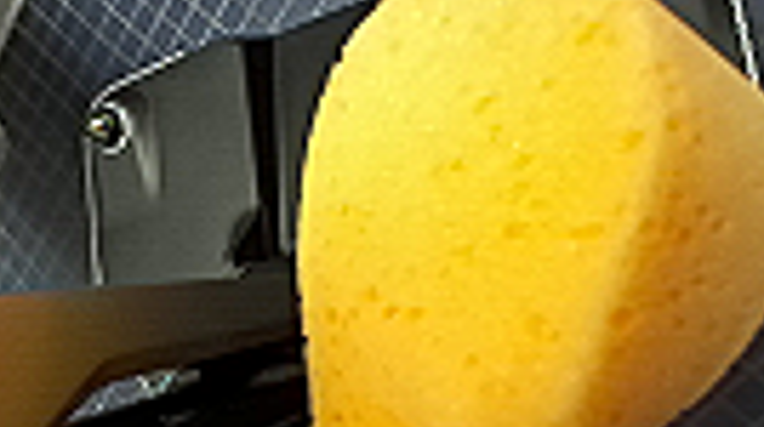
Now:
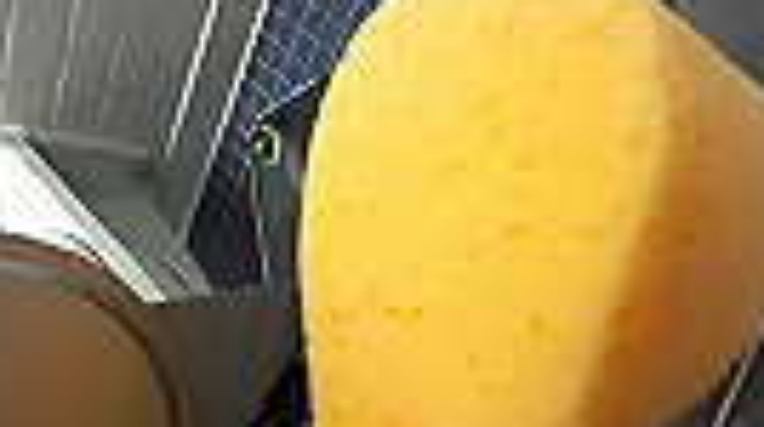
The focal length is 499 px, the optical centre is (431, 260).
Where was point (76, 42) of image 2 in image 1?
out of view
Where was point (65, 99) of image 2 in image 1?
out of view
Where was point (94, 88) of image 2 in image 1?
out of view
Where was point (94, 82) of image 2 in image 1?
out of view
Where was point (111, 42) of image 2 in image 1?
out of view
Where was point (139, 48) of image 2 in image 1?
out of view
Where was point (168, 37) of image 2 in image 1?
out of view
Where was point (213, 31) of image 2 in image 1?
out of view
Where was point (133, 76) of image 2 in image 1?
out of view
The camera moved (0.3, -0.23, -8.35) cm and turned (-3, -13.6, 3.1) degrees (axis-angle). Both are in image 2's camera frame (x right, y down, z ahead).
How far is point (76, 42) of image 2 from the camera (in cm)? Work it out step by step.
In image 1: out of view, so can't triangulate
Estimated depth ≈ 82.8 cm
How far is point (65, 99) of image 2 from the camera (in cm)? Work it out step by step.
In image 1: out of view, so can't triangulate
Estimated depth ≈ 86.9 cm
